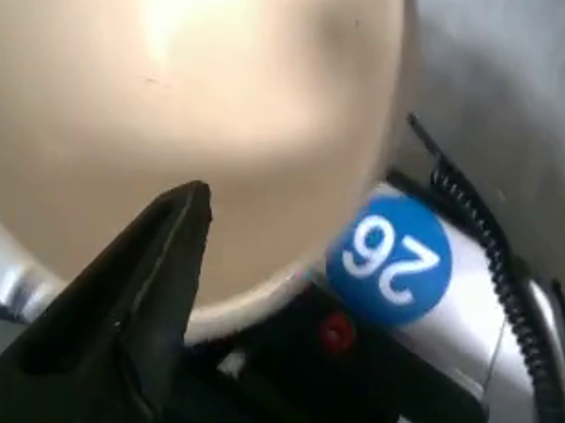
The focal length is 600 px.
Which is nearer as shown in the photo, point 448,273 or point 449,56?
point 448,273

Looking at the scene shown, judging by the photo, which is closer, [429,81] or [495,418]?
[495,418]

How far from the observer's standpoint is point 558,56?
612 millimetres

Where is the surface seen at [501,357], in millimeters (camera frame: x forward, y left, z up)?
(421, -159, -107)

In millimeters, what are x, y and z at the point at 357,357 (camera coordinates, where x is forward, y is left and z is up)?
(469, -59, -114)

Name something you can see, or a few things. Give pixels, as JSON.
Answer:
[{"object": "bowl", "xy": [161, 67]}]

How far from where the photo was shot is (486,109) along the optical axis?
0.647 metres

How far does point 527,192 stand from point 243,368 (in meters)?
0.353

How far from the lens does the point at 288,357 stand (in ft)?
1.687

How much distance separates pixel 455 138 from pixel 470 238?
0.265m

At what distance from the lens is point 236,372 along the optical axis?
56.1 cm

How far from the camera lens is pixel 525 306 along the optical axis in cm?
40.4

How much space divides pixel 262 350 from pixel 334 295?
10.7 centimetres

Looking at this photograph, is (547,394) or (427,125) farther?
(427,125)

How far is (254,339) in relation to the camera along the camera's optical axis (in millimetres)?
540

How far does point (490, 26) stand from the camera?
63.9 cm

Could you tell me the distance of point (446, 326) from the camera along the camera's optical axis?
43.7cm

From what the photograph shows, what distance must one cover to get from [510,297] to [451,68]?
0.338 meters
